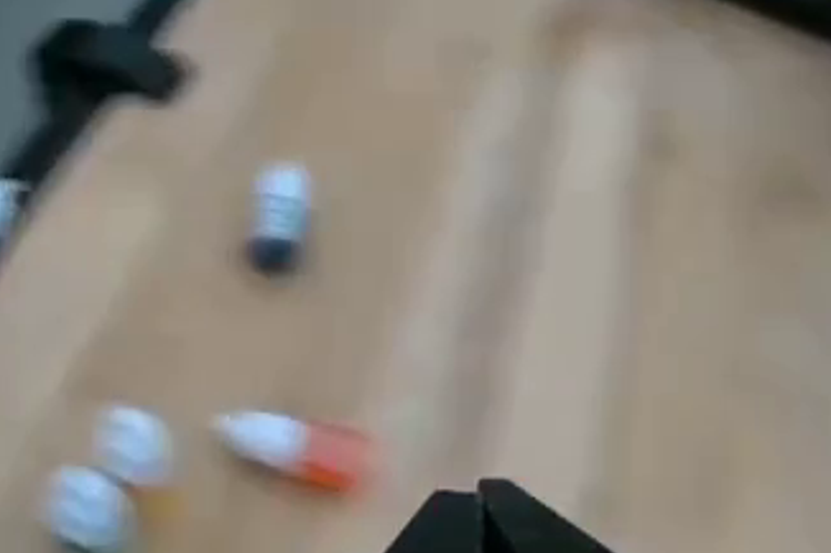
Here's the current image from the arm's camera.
The breadth of the white cap located at x=133, y=437 is about 2.0 centimetres.
Measured from the camera, the white cap located at x=133, y=437 is 22.0 centimetres away.
